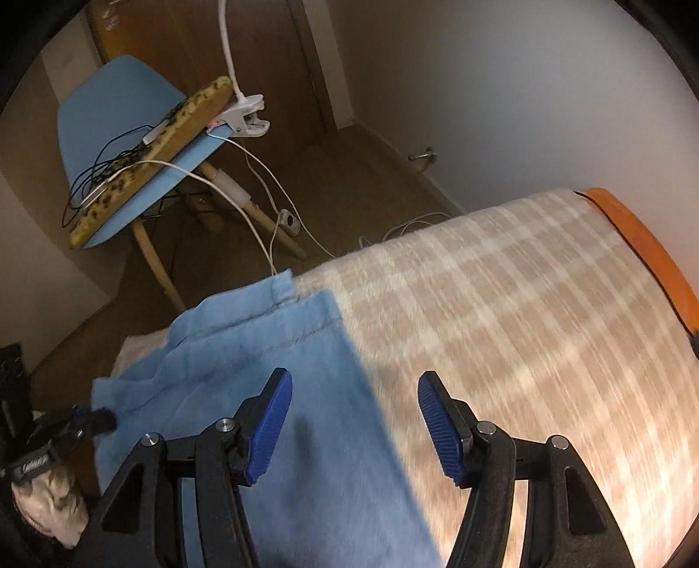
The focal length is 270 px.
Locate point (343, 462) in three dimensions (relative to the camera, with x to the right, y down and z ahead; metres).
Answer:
(-0.005, 0.084, 0.124)

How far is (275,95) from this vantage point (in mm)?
795

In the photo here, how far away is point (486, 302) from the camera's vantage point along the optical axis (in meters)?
0.164

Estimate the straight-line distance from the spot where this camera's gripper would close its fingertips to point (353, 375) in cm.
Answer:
2.6

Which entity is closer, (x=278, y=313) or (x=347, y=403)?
(x=347, y=403)

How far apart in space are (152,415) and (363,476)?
6.45 inches

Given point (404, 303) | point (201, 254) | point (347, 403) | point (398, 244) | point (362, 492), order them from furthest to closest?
point (201, 254), point (398, 244), point (404, 303), point (347, 403), point (362, 492)

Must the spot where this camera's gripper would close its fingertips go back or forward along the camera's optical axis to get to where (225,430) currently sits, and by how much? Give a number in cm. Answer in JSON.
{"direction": "back", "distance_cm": 5.9}

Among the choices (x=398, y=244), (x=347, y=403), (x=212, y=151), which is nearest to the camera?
(x=347, y=403)

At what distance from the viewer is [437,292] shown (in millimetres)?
176

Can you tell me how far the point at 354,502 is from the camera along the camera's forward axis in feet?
0.359

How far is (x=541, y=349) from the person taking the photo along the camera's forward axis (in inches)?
5.43

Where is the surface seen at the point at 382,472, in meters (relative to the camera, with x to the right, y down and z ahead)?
(0.016, 0.088, 0.119)

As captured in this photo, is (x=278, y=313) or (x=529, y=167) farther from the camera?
(x=529, y=167)

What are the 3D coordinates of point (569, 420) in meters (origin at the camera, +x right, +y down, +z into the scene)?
(0.129, 0.071, 0.109)

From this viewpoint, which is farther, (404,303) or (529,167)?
(529,167)

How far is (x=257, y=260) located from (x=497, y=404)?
2.373 ft

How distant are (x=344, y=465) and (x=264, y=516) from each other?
0.058m

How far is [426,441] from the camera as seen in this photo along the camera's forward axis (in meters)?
0.126

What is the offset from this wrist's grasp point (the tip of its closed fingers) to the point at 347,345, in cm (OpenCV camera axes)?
(-0.4, -0.9, 3.7)

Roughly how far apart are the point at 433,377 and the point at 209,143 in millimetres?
437

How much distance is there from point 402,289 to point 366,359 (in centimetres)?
5.5

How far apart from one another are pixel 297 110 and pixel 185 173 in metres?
0.857

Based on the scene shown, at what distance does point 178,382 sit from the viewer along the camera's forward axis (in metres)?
0.165

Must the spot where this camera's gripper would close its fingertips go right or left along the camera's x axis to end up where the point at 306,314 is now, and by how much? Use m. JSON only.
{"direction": "left", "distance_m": 0.032}

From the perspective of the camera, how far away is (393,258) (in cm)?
19.9

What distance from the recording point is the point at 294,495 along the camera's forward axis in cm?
11.6
